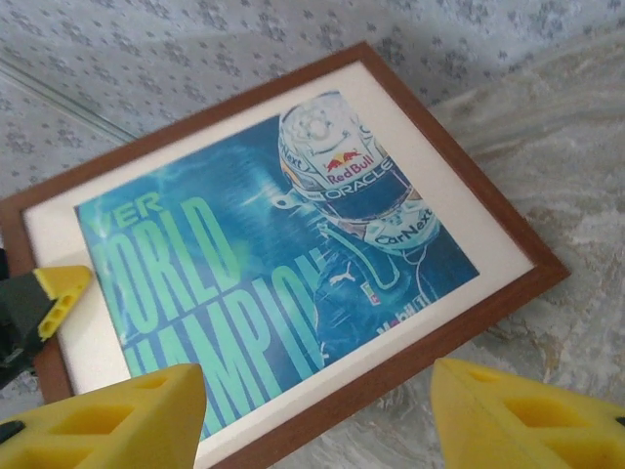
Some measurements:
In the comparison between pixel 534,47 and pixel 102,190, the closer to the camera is pixel 102,190.
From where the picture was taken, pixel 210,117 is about 41.7 centimetres away.
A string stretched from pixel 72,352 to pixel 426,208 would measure 34.1 centimetres.
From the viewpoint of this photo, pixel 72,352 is 32.3 centimetres away.
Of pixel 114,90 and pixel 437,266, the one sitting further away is pixel 114,90.
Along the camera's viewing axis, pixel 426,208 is 36.6 centimetres out.
